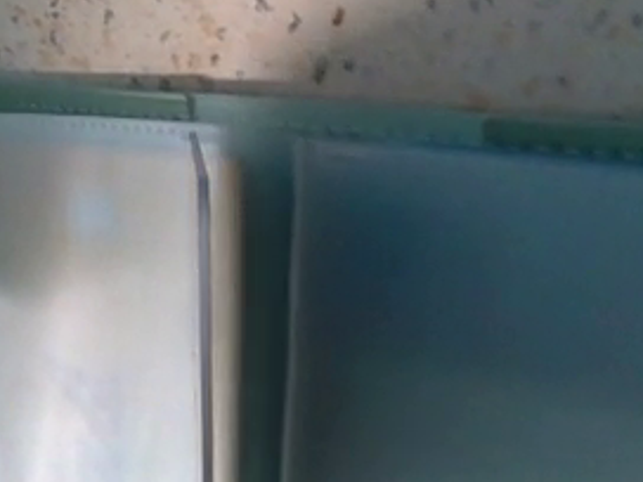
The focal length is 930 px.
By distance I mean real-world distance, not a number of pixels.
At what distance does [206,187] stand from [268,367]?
27 millimetres

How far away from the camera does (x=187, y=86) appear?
13.5 centimetres

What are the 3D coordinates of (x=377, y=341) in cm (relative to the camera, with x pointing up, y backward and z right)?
(-1.3, -12.3, 0.7)

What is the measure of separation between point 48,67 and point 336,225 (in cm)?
5.9

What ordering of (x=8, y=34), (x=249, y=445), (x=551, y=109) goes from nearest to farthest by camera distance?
(x=551, y=109), (x=249, y=445), (x=8, y=34)

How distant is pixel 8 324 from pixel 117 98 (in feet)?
0.156

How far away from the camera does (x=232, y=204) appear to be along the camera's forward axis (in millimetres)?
128

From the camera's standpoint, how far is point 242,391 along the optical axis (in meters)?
0.130

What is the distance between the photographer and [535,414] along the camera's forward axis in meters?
0.114

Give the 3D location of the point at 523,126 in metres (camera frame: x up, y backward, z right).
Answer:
(0.013, -0.111, 0.023)

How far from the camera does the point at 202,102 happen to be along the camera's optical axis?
0.439ft

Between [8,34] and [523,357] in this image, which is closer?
[523,357]

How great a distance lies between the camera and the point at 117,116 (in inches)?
5.58

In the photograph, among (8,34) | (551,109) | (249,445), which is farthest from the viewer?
(8,34)

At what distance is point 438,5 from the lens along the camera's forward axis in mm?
114

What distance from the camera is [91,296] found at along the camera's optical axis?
0.145m

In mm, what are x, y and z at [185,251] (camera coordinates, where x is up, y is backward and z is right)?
(-2, -132, -20)

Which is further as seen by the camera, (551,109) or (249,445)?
(249,445)

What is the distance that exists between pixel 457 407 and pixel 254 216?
0.037 metres

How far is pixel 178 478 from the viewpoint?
5.50 inches

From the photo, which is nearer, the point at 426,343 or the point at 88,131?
the point at 426,343
